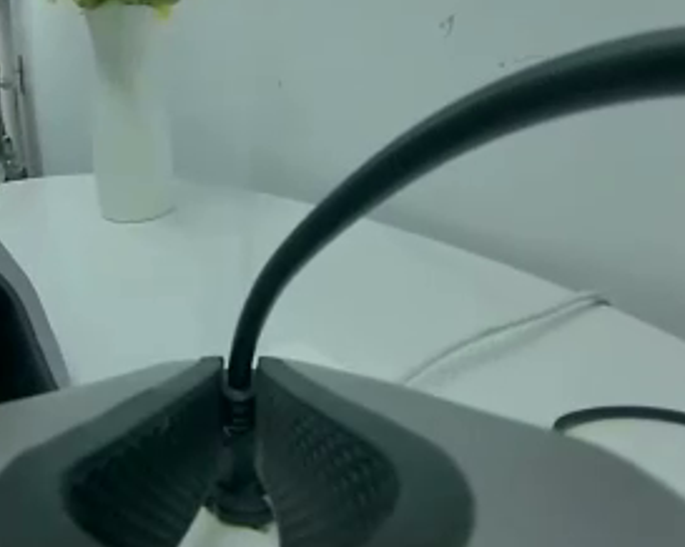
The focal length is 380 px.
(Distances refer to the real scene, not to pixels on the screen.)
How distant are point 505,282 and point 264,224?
0.249 metres

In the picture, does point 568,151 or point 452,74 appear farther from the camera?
point 452,74

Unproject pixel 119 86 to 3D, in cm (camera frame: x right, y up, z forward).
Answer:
(-23.4, 19.5, 32.1)

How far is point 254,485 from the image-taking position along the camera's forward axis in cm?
13.2

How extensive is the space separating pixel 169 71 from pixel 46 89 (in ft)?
5.314

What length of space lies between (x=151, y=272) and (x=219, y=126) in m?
0.402

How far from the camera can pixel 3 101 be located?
8.237 feet

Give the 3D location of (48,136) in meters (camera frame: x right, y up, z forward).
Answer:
(-1.669, 0.727, 1.639)

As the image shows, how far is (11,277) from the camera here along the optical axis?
0.141 metres

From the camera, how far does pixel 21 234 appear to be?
1.071 feet

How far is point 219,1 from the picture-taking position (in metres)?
0.503

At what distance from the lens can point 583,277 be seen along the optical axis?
1.147 ft

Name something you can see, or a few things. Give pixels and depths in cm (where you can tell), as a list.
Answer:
- black cord [610,71]
- plug [234,485]: 13.1 cm

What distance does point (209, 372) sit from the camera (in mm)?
110

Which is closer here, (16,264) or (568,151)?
(16,264)

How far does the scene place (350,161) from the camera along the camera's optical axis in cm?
46.8

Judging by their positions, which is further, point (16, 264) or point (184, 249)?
point (184, 249)

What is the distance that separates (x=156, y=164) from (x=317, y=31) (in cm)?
27.0
